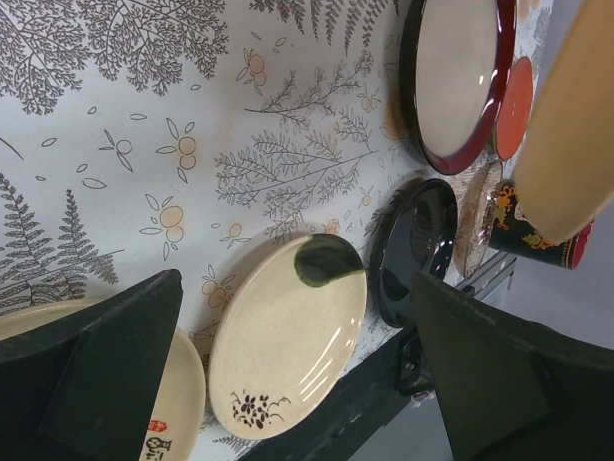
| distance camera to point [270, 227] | 251 millimetres |
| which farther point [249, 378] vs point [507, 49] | Point [507, 49] |
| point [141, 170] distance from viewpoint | 181 millimetres |
